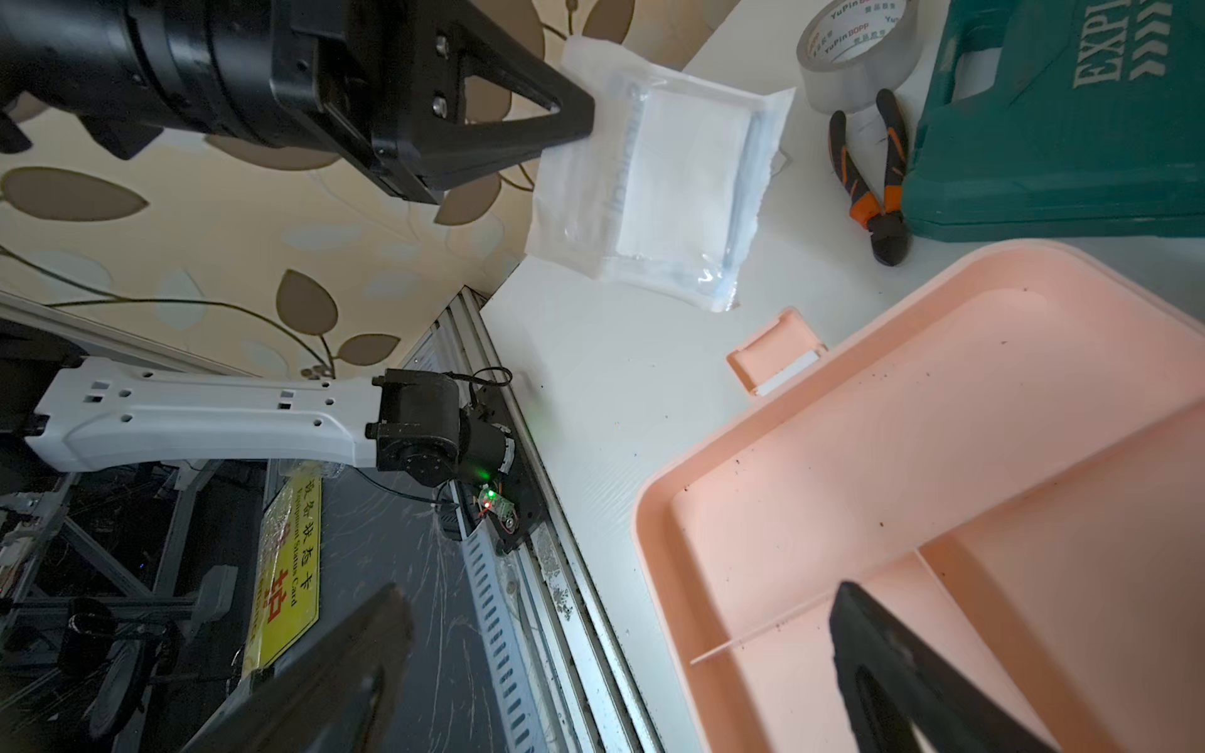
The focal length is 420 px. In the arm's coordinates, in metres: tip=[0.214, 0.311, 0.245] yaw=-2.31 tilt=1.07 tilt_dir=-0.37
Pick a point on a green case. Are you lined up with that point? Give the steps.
Green case: pixel (1073, 150)
Where the gripper would land if lowered straight down: (771, 613)
Offset right in the picture ≈ 0.190 m
Offset up in the picture ≈ 0.214 m
Picture right, in the arm's axes = (cos(yaw), sin(yaw)) = (cos(-2.31), sin(-2.31)) = (-0.674, -0.739)
Picture up, in the arm's axes = (-sin(yaw), cos(yaw)) = (0.739, -0.674)
Move = offset right × picture right + offset up × picture up = 0.190 × (-0.674, -0.739) + 0.214 × (0.739, -0.674) = (0.030, -0.285) m
New position = tip + move = (0.214, 0.311) + (0.030, -0.285) = (0.244, 0.026) m
Distance to move = √(0.030² + (-0.285)²) = 0.287 m
Lined up (within 0.02 m)? 0.287 ≥ 0.02, so no
